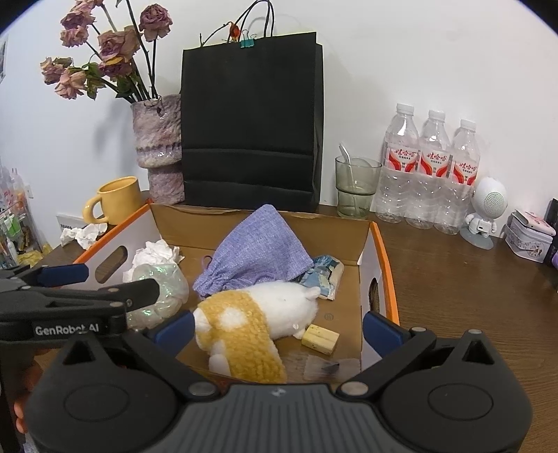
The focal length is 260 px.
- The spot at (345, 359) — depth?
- about 22.4 cm
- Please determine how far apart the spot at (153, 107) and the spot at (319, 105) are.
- about 31.5 cm
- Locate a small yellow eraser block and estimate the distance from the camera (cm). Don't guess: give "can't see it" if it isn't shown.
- (320, 339), 23.4 cm
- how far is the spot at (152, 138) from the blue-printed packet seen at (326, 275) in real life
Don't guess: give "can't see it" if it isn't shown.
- about 42.3 cm
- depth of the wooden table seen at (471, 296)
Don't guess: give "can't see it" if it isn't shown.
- about 29.0 cm
